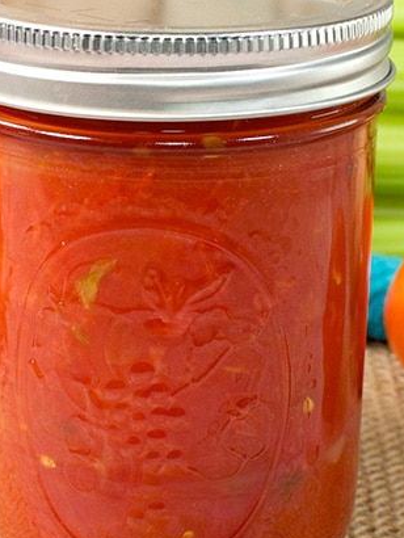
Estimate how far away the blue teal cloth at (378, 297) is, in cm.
71.0
